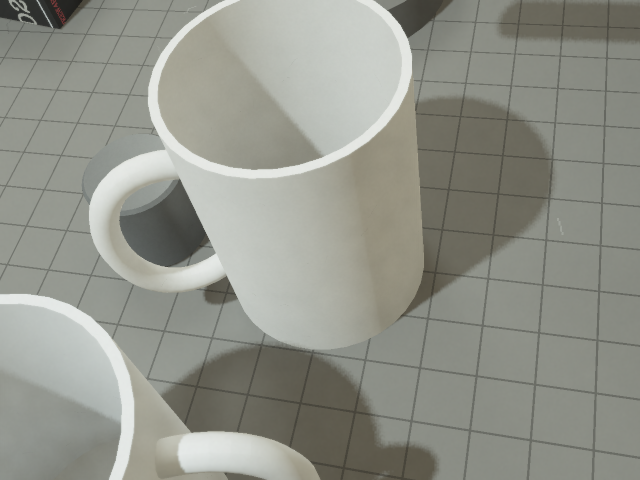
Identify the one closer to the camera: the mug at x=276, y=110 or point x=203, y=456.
That would be point x=203, y=456.
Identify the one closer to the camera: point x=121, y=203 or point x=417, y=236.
That would be point x=121, y=203.
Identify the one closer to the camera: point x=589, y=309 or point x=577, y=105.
That would be point x=589, y=309.
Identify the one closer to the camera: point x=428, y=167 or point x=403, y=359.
That would be point x=403, y=359.
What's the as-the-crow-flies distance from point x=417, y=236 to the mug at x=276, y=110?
About 75 mm, straight-line.
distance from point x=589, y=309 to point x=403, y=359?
75 mm or so.
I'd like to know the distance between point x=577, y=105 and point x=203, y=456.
250 mm
